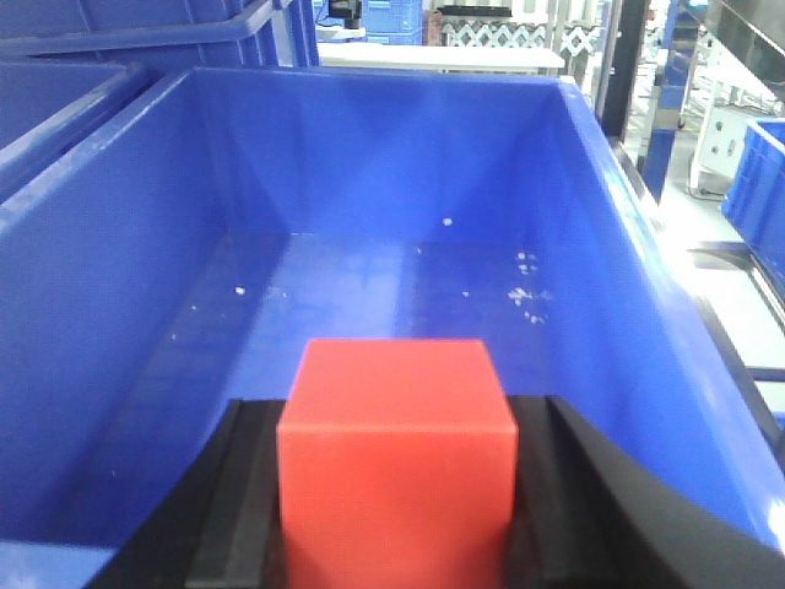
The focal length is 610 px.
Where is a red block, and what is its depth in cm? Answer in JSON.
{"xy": [396, 460], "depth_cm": 8.2}
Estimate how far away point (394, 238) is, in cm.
61.4
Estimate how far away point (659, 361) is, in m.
0.266
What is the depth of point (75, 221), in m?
0.372
